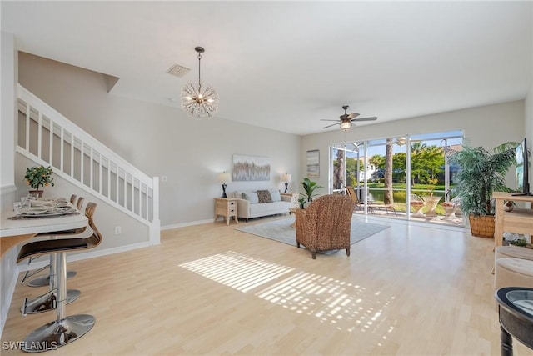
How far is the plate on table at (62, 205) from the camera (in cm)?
208.0
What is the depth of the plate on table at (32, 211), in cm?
167.0
